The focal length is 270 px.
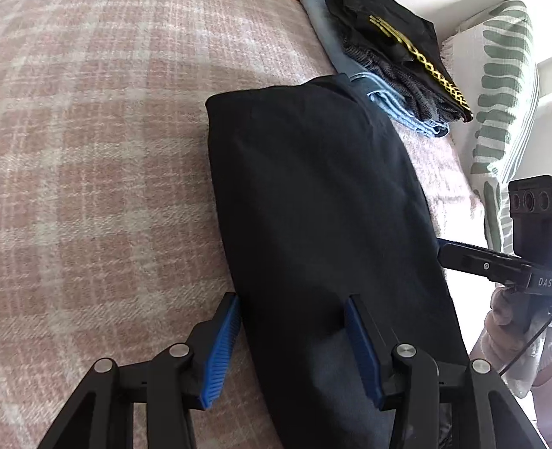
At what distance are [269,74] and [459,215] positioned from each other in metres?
0.35

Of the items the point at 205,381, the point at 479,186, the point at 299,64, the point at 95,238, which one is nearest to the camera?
the point at 205,381

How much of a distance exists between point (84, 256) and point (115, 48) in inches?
5.61

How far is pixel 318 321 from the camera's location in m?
0.11

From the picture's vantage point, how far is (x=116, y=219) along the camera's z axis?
4.32 inches

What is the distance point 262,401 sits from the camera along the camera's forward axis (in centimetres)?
11.8

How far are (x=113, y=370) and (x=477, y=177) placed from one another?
2.206ft

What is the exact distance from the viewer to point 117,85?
4.90 inches

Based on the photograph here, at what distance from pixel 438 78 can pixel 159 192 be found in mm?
335

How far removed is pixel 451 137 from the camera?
494 millimetres

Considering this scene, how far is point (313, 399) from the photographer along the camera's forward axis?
0.336 feet

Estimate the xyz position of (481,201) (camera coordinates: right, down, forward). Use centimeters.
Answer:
(48.1, -5.7, 48.3)

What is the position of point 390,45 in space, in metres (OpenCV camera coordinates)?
(0.117, -0.190, 0.214)

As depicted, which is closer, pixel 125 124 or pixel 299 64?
pixel 125 124

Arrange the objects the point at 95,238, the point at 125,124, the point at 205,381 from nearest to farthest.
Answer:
the point at 205,381, the point at 95,238, the point at 125,124

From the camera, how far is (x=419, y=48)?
0.31m

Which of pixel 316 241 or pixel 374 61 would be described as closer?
pixel 316 241

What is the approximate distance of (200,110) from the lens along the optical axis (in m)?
0.15

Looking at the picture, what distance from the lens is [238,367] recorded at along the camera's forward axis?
0.389 ft

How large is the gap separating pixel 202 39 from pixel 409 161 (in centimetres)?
20.3

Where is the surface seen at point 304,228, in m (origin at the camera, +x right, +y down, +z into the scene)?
(0.014, 0.002, 0.129)

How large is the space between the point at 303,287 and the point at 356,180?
0.08 m

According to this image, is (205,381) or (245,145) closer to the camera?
(205,381)
